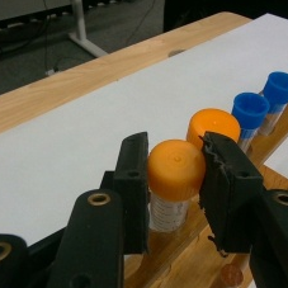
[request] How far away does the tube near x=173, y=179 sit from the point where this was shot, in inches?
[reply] About 3 inches.
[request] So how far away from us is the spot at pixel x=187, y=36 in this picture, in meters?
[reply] About 0.52 meters.
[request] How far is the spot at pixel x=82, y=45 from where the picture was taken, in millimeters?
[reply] About 1721 millimeters.
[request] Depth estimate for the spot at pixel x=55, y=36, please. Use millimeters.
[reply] About 1878 millimeters.
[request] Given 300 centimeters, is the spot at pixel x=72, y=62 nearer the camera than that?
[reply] Yes.
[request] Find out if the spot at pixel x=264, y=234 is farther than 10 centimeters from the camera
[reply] No.
